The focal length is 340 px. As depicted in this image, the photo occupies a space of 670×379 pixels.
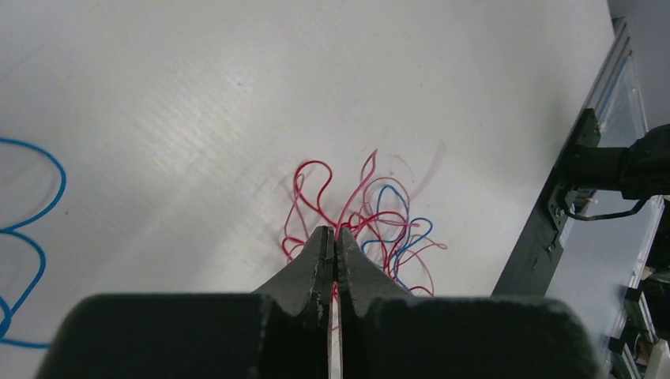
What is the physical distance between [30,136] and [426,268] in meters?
0.316

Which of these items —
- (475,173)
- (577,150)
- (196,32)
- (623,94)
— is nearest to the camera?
(196,32)

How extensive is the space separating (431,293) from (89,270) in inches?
11.59

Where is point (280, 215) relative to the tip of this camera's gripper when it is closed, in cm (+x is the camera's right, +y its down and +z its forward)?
(-4.1, -0.2, 9.4)

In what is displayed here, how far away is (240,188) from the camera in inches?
8.83

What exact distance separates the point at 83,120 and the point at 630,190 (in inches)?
23.17

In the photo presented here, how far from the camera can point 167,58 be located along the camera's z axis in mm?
192

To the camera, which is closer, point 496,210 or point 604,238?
point 496,210

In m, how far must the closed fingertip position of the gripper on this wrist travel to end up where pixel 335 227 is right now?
0.123

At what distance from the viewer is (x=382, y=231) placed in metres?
0.303

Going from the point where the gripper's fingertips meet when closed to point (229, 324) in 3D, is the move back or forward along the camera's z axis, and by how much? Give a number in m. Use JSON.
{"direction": "back", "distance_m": 0.119}

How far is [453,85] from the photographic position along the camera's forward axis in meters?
0.339

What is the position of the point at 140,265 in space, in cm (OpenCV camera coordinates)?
(-11.5, 4.2, 19.4)

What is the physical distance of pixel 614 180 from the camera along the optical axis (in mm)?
459

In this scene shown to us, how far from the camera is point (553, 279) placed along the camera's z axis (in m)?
0.525

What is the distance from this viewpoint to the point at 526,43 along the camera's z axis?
16.17 inches

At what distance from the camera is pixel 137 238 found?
0.630 feet

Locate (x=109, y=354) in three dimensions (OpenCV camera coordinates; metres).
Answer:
(-0.020, 0.014, 0.028)

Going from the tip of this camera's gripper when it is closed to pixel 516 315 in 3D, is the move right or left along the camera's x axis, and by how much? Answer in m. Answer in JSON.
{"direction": "right", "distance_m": 0.018}

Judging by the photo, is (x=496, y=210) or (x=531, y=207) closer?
(x=496, y=210)

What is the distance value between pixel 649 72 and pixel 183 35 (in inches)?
32.70

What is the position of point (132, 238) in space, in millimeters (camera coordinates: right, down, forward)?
(-117, 26, 191)

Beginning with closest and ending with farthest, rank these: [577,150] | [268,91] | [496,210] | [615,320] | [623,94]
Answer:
[268,91], [496,210], [577,150], [623,94], [615,320]

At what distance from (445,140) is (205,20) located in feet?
0.781

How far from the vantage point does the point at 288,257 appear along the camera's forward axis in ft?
0.823

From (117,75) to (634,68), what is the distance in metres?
0.849

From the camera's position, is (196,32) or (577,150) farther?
(577,150)
